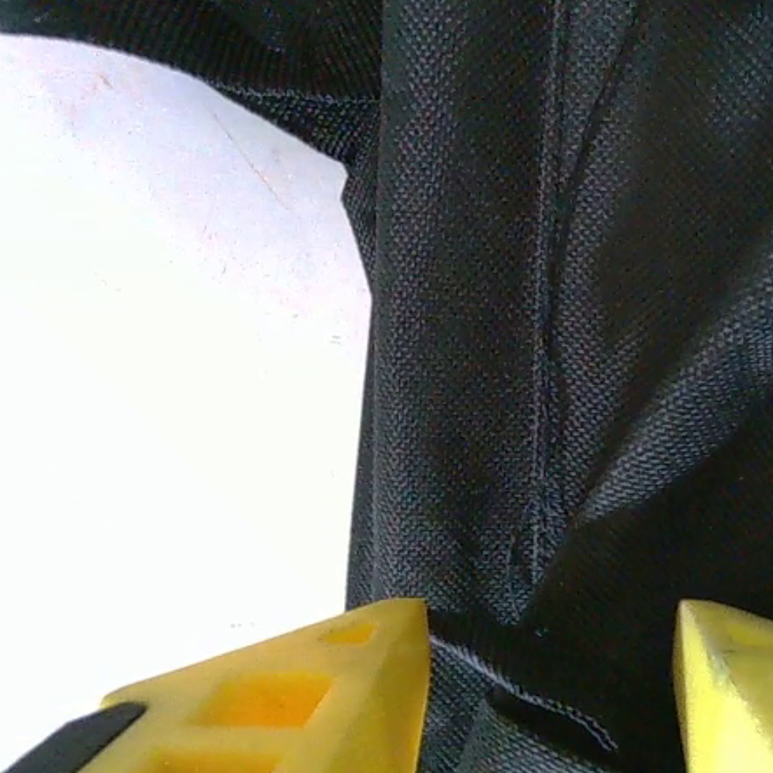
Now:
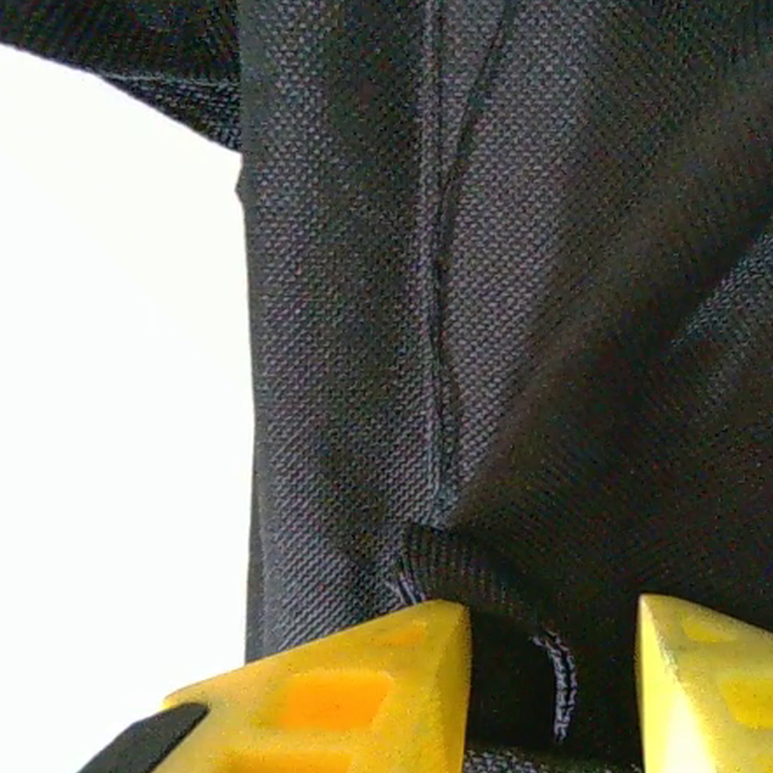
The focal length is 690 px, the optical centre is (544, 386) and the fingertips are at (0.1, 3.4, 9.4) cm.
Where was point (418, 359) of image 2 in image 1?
[529, 355]
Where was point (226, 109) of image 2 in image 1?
[335, 123]
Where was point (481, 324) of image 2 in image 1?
[590, 324]
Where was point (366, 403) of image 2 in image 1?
[480, 394]
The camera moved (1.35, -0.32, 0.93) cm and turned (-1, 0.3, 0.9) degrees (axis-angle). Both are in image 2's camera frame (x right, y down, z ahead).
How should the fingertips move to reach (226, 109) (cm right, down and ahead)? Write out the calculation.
Same point in image 1: (335, 123)
Lens distortion: small
With the camera's turn undone = (335, 123) rotated by (1, -0.3, -0.9) degrees = (325, 112)
Shift in x = 325 - 226 = 99 px
Pixels from centre = 325 - 544 = -219 px
Depth = (focal length * move right - pixels from centre * move ahead) / shift = (690 * 1.35 - (-219) * 0.93) / 99 = (931.5 - (-203.67)) / 99 = 1135.17 / 99 = 11.5 cm
Right of the camera = (x - centre x) * depth / focal length = (226 - 544) * 11.5 / 690 = -5.3 cm
Down from the camera = (y - centre y) * depth / focal length = (109 - 386) * 11.5 / 690 = -4.6 cm
Offset = (right, down, depth) - fingertips = (-5.3, -4.6, 11.5) - (0.1, 3.4, 9.4) = (-5.4, -8.0, 2.1) cm
Would closing now pinch that exact spot? no
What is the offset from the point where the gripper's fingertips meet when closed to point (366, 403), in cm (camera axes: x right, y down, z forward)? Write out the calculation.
Same point in image 1: (480, 394)
Lens distortion: small
With the camera's turn undone = (480, 394) rotated by (1, -0.3, -0.9) degrees = (476, 383)
Shift in x = 476 - 366 = 110 px
Pixels from centre = 476 - 544 = -68 px
Depth = (focal length * move right - pixels from centre * move ahead) / shift = (690 * 1.35 - (-68) * 0.93) / 110 = (931.5 - (-63.24)) / 110 = 994.74 / 110 = 9.0 cm
Right of the camera = (x - centre x) * depth / focal length = (366 - 544) * 9.0 / 690 = -2.3 cm
Down from the camera = (y - centre y) * depth / focal length = (403 - 386) * 9.0 / 690 = 0.2 cm
Offset = (right, down, depth) - fingertips = (-2.3, 0.2, 9.0) - (0.1, 3.4, 9.4) = (-2.4, -3.2, -0.4) cm
Would closing now pinch that exact spot? no
